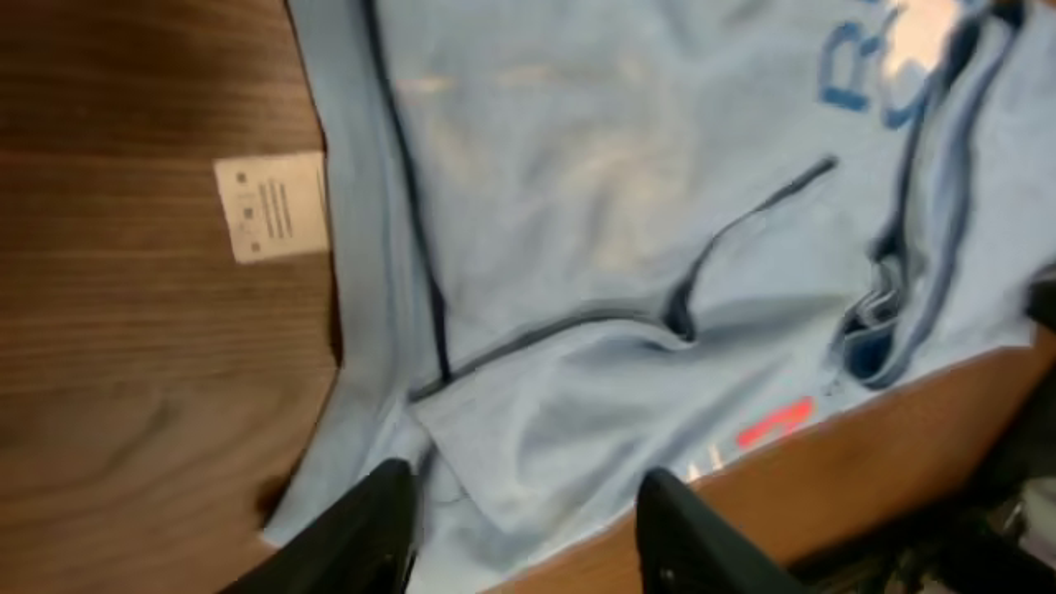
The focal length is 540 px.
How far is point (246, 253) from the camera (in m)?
0.133
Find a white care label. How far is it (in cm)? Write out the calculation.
Location: (271, 208)
Edges: (267, 156), (276, 256)
Size in the image = sqrt((276 - 267)^2 + (256 - 156)^2) = 100 px
True size: about 2.5 cm
Depth = focal length * true size / size in the image = 540 * 2.5 / 100 = 13.5 cm
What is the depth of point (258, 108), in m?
0.122
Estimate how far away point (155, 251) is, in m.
0.124
